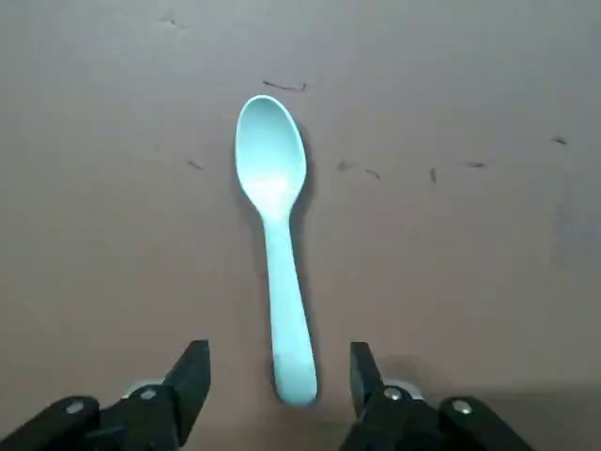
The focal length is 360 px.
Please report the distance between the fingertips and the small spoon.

5.3 centimeters.

